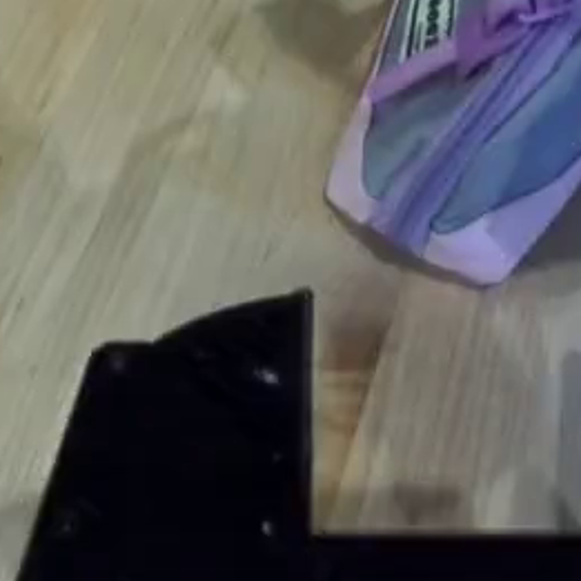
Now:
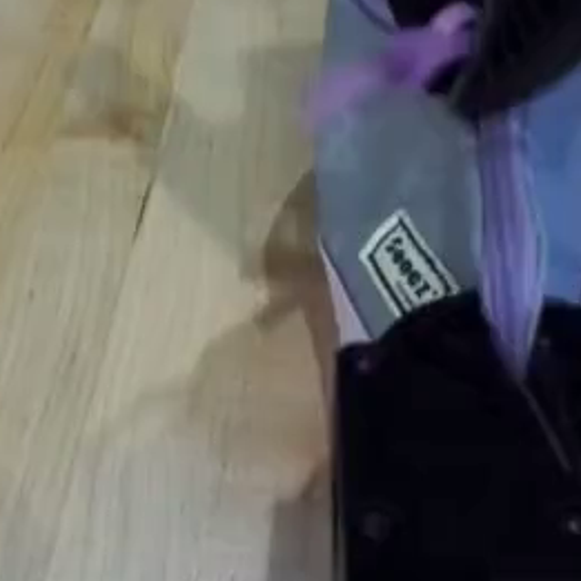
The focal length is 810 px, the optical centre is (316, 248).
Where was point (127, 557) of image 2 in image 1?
[239, 175]
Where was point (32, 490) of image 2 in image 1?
[162, 101]
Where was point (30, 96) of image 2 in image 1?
out of view
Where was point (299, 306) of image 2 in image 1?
hidden
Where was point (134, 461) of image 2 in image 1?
[258, 99]
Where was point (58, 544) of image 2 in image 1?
[180, 150]
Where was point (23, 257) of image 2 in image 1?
out of view
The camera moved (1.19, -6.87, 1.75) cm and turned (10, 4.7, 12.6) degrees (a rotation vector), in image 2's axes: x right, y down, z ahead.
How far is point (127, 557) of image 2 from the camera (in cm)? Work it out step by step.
Same point in image 1: (239, 175)
Lens distortion: small
Corrected for the turn = (239, 175) rotated by (-10, -4.7, -12.6) degrees = (173, 342)
Parallax in y = 342 - 557 = -215 px
Pixels from centre = 342 - 248 = 94 px
Depth = (focal length * move down - pixels from centre * move ahead) / parallax = (810 * (-6.87) - 94 * 1.75) / (-215) = (-5564.7 - 164.5) / (-215) = -5729.2 / (-215) = 26.6 cm
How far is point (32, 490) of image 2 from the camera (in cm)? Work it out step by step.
Same point in image 1: (162, 101)
Lens distortion: small
Corrected for the turn = (162, 101) rotated by (-10, -4.7, -12.6) degrees = (81, 286)
Parallax in y = 286 - 490 = -204 px
Pixels from centre = 286 - 248 = 38 px
Depth = (focal length * move down - pixels from centre * move ahead) / parallax = (810 * (-6.87) - 38 * 1.75) / (-204) = (-5564.7 - 66.5) / (-204) = -5631.2 / (-204) = 27.6 cm
